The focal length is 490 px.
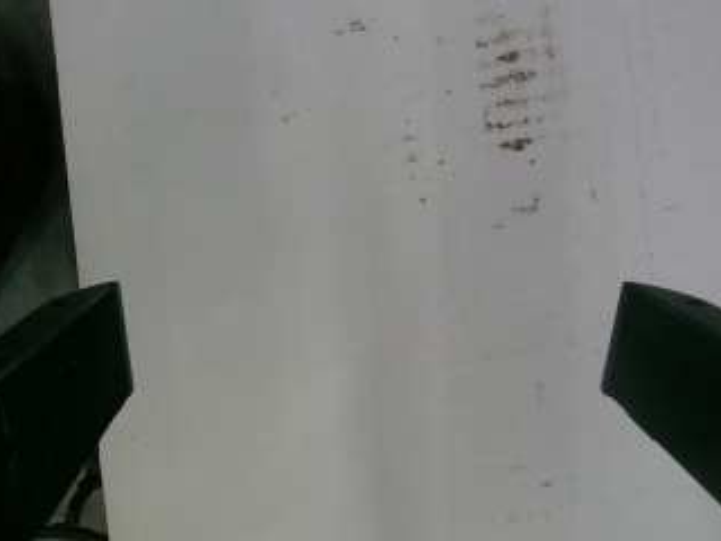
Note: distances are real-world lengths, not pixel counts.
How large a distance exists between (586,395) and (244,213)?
202mm

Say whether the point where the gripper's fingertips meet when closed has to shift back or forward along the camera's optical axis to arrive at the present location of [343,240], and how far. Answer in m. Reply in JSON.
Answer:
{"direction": "forward", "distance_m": 0.144}

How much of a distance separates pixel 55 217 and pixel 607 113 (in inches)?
14.52

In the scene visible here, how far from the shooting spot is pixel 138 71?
0.817 ft

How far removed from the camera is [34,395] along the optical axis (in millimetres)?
63

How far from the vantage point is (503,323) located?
261 millimetres

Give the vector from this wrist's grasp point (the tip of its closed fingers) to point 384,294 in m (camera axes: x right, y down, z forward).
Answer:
(0.013, 0.006, 0.145)

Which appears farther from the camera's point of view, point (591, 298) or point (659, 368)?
point (591, 298)

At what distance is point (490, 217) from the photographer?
10.23 inches

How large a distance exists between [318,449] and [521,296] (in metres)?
0.133

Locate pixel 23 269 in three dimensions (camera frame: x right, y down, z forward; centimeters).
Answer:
(-24.4, -0.1, 33.4)

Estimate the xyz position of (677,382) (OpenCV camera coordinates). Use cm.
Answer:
(5.1, 1.8, 8.4)

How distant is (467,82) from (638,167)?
9.8 cm

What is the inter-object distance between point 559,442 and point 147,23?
0.309 meters

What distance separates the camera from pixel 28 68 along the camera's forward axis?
332mm

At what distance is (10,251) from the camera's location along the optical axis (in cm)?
32.5

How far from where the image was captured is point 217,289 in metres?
0.254

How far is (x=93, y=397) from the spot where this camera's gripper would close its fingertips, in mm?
58

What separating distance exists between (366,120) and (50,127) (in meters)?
0.245

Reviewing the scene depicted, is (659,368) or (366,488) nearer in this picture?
(659,368)

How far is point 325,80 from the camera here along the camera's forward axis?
25.4 cm

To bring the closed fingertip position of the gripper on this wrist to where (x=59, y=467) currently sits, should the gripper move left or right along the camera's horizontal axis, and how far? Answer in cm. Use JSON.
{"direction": "left", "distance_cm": 4.4}

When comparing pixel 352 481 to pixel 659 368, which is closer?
pixel 659 368

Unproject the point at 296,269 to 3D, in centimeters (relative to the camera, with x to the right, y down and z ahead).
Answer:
(-3.4, -0.1, 25.6)

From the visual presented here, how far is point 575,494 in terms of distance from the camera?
265mm
